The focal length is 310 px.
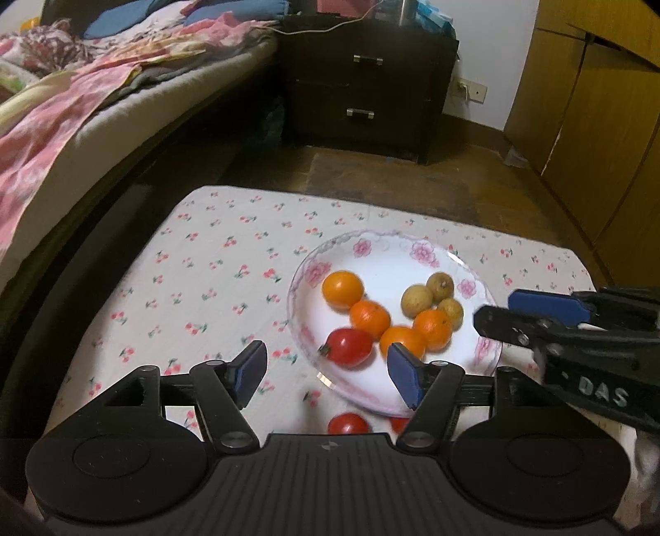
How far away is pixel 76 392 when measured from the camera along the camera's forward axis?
0.18 m

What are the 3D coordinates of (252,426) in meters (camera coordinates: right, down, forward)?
(-0.055, 0.108, 0.200)

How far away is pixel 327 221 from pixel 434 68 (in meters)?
0.81

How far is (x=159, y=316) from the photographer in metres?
0.25

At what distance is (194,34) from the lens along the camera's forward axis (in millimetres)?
419

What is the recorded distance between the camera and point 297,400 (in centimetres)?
21.8

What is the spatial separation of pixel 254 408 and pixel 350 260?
0.16 meters

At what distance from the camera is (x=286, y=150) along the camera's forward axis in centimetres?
100.7

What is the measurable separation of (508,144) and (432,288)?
52.89 inches

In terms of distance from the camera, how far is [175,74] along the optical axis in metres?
0.35

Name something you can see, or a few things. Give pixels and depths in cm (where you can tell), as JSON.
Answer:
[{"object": "wooden wardrobe", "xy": [598, 124]}, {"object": "white floral plate", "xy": [359, 248], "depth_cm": 30.0}, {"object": "red tomato", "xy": [350, 347], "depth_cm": 21.6}, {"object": "cloth-covered table", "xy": [198, 264], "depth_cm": 29.5}]

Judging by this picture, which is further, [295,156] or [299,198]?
[295,156]

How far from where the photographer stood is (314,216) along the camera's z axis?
1.189 ft

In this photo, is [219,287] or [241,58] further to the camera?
[241,58]

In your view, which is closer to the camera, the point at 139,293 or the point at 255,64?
the point at 139,293

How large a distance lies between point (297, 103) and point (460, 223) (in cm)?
78.5

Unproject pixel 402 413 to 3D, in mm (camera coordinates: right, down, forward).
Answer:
(48, 90, 185)

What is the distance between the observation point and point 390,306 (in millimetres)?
278
